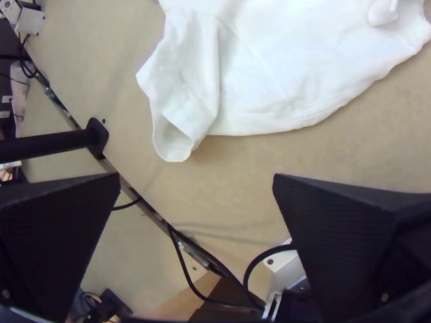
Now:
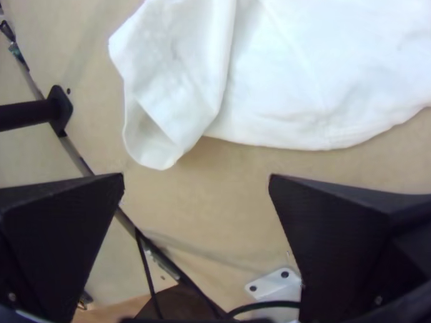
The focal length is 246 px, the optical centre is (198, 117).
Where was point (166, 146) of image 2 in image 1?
[184, 146]
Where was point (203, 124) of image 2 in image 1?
[207, 123]
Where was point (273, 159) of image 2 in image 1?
[263, 145]
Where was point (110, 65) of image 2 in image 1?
[136, 96]
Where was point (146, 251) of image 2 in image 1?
[179, 243]
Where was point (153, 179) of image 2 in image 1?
[177, 176]
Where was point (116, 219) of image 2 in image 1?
[150, 220]
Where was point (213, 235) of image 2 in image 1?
[229, 216]
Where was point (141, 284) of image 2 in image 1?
[179, 280]
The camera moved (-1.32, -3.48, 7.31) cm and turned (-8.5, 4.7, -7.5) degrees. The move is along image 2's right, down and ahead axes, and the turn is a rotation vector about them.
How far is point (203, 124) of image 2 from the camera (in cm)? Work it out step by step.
In image 1: (207, 123)
Lens distortion: small
With the camera's turn undone = (207, 123) rotated by (8.5, -4.7, 7.5) degrees = (188, 86)
Parallax in y = 86 - 124 = -38 px
Pixels from centre = 86 - 117 = -31 px
Depth = (focal length * move down - pixels from centre * move ahead) / parallax = (246 * (-3.48) - (-31) * 7.31) / (-38) = (-856.08 - (-226.61)) / (-38) = -629.47 / (-38) = 16.6 cm
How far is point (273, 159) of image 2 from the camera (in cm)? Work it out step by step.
In image 1: (263, 145)
Lens distortion: small
With the camera's turn undone = (263, 145) rotated by (8.5, -4.7, 7.5) degrees = (240, 115)
Parallax in y = 115 - 159 = -44 px
Pixels from centre = 115 - 117 = -2 px
Depth = (focal length * move down - pixels from centre * move ahead) / parallax = (246 * (-3.48) - (-2) * 7.31) / (-44) = (-856.08 - (-14.62)) / (-44) = -841.46 / (-44) = 19.1 cm
